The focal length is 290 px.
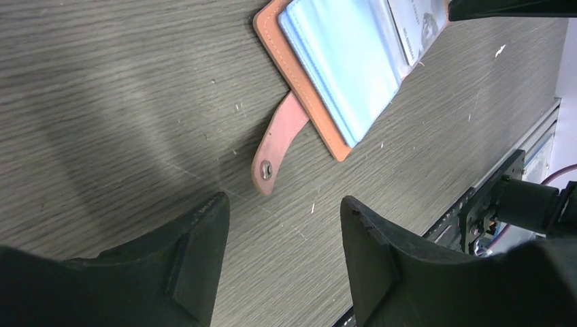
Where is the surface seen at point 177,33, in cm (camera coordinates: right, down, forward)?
(-4.6, -5.4, 12.1)

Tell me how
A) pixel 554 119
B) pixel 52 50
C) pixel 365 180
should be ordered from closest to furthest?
pixel 52 50, pixel 365 180, pixel 554 119

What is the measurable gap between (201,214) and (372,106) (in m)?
0.133

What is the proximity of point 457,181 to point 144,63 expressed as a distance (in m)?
0.339

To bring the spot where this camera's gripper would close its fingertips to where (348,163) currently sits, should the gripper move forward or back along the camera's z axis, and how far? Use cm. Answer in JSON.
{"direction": "forward", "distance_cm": 5.7}

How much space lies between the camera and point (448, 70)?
0.878 feet

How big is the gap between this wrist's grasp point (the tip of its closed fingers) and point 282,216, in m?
0.032

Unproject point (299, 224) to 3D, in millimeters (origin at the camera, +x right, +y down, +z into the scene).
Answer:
(7, 38, 190)

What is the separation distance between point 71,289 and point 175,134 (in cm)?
9.2

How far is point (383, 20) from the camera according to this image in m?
0.183

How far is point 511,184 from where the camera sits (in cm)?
39.0

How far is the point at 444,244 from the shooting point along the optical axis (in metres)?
0.350

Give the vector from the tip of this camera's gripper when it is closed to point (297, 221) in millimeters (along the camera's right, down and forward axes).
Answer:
(8, 18, 39)

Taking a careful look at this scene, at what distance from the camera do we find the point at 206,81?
13.3 cm

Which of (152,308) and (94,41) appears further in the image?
(94,41)

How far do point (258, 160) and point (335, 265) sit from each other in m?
0.124

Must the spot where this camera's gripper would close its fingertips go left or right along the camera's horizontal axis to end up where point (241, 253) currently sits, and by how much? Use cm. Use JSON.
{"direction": "left", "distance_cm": 2.4}

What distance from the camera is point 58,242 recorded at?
111 millimetres

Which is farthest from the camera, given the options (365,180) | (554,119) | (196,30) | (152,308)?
(554,119)

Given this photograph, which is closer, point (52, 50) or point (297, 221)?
point (52, 50)

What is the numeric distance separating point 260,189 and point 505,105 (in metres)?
0.392

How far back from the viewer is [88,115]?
10.8 centimetres

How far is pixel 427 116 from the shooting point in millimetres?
261

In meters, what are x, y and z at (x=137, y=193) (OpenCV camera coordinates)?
(-0.064, 0.012, 0.125)

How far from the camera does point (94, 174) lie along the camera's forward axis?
113 millimetres

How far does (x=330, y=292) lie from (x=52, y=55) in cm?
21.9

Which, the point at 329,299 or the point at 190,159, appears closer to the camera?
the point at 190,159
